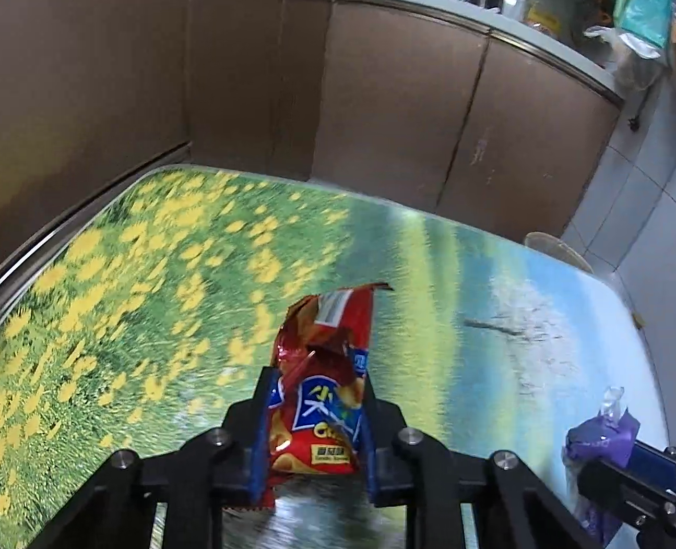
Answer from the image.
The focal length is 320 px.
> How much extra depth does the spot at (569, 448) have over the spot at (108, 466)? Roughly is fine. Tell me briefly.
by 71 mm
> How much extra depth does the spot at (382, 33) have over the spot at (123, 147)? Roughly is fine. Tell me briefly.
by 390 mm
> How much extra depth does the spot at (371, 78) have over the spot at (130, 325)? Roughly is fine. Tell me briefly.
by 654 mm
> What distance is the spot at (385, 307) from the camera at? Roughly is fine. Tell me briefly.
210 mm, roughly.
